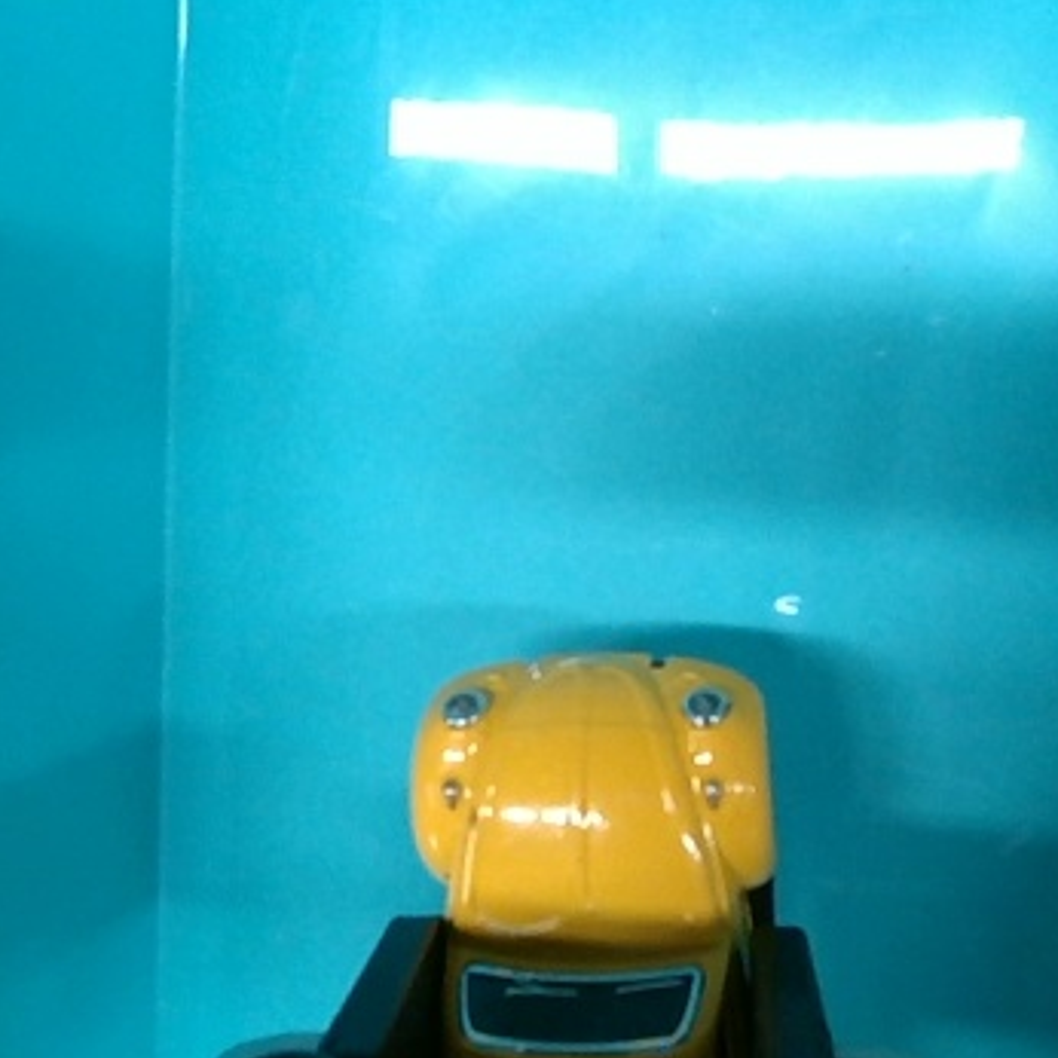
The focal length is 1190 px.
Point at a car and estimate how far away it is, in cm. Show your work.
Pixel: (588, 998)
Edges: (447, 980), (747, 980)
Apparent size = 747 - 447 = 300 px
Physical size ~ 3.7 cm
Distance from the camera = focal length * physical size / apparent size = 1190 * 3.7 / 300 = 14.7 cm
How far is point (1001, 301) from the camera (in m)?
0.179
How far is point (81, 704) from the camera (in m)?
0.199
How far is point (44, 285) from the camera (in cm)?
17.4
